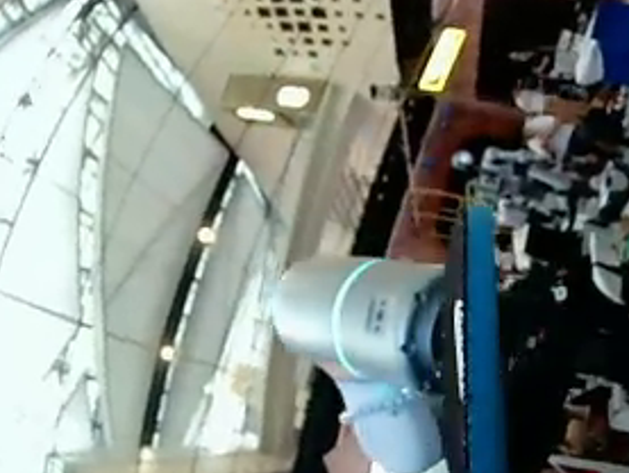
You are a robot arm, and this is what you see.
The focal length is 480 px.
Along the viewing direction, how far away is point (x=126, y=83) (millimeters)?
5000 mm
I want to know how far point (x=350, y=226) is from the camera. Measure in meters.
7.622 m
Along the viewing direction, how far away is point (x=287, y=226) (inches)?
279.1 in
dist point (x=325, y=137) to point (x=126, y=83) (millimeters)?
3139 mm
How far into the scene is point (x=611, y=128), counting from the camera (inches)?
169.9 in
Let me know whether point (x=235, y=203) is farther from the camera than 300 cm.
Yes
